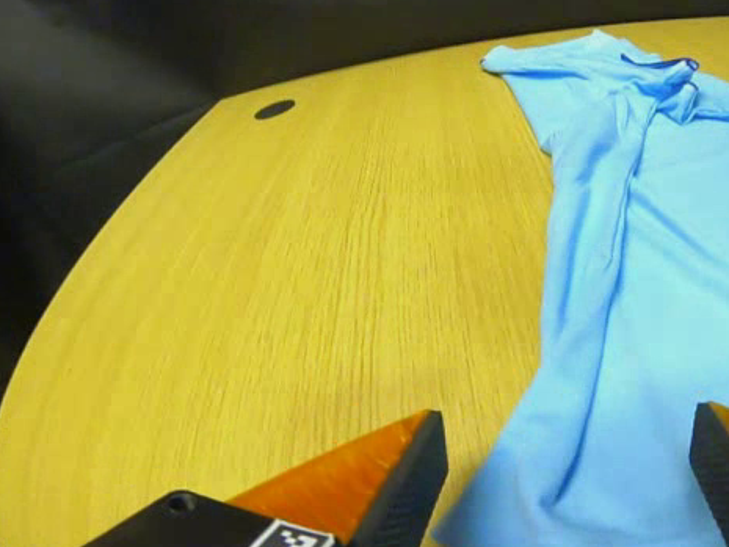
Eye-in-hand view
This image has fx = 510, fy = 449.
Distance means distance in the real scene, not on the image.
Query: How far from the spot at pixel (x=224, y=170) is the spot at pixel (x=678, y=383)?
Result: approximately 17.4 in
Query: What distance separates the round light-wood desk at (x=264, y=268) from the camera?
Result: approximately 12.9 in
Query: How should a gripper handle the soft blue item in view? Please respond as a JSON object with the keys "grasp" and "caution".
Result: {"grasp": "pinch an edge or a raised fold of the fabric gently between the fingers", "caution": "lift and move slowly to avoid bunching or stretching the fabric"}
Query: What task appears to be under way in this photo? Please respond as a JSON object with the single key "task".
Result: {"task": "handling a garment laid on a table, possibly to fold or straighten it"}
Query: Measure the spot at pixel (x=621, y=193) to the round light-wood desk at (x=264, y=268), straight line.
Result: approximately 9.1 in
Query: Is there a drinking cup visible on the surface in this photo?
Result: No, no cup is visible.
